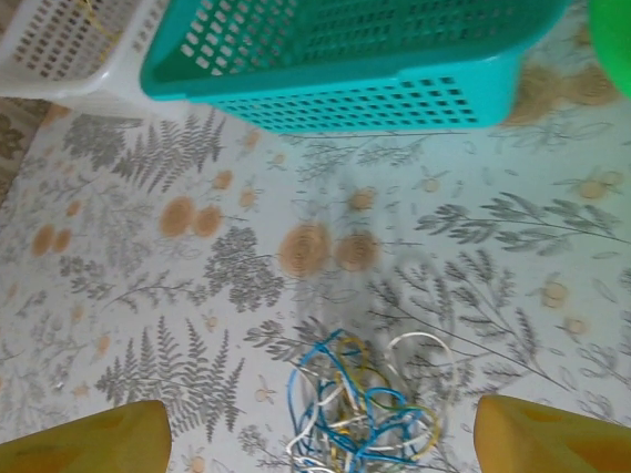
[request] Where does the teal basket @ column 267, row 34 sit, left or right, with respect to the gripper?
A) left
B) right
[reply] A
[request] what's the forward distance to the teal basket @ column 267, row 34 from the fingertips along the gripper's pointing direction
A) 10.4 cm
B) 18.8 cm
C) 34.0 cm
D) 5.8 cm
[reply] C
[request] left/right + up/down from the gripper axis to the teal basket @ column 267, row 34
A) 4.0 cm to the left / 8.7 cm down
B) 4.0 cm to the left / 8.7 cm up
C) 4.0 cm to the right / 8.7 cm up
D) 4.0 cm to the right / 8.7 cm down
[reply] B
